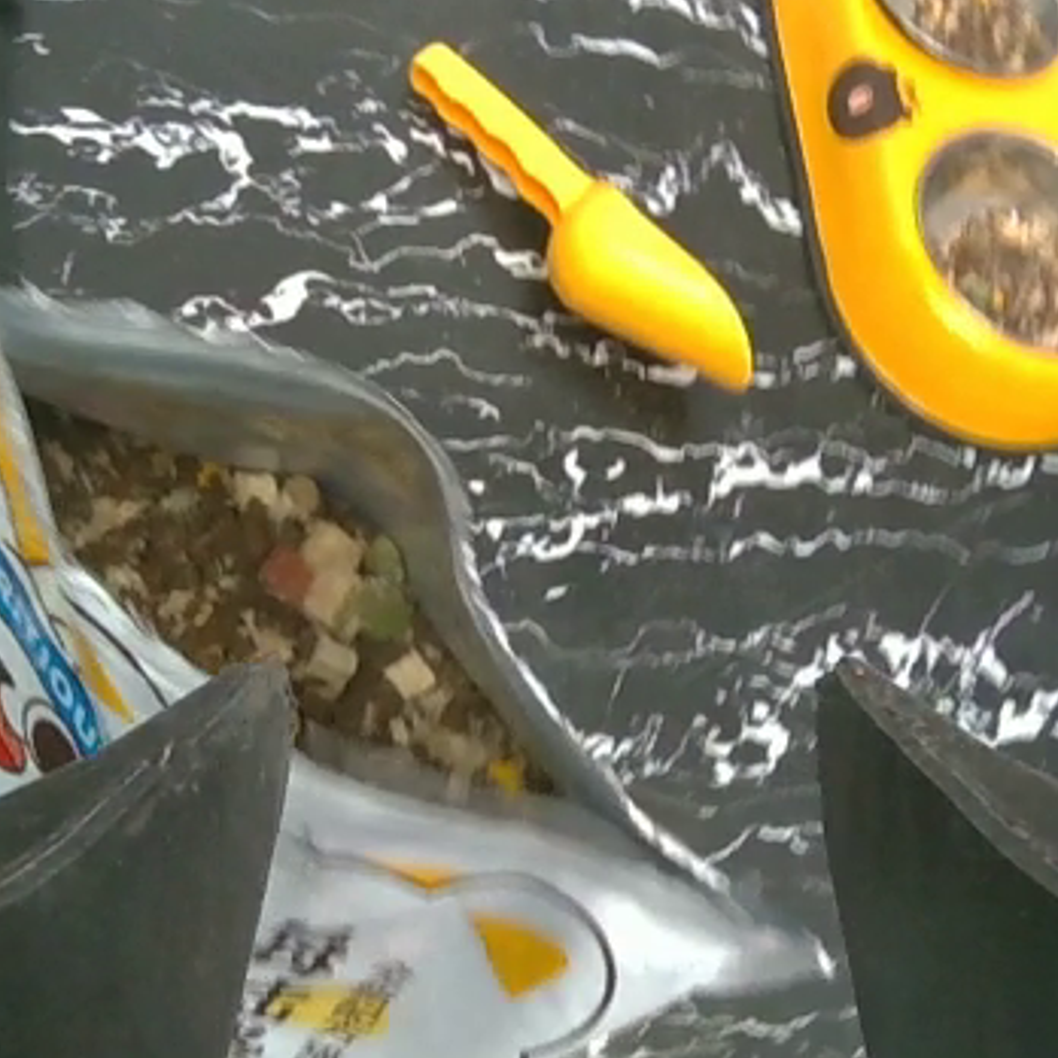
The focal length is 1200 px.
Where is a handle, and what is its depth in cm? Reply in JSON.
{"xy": [475, 107], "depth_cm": 57.6}
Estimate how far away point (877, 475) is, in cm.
60.5
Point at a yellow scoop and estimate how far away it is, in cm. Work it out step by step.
Pixel: (624, 275)
Edges: (547, 259), (613, 187)
Span in the image = √((613 - 547)² + (259 - 187)²) = 98 px
Actual span ≈ 4.5 cm
Distance from the camera = focal length · actual span / span in the image = 1200 · 4.5 / 98 = 55.1 cm
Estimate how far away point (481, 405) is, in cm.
55.3
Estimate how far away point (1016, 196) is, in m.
0.665
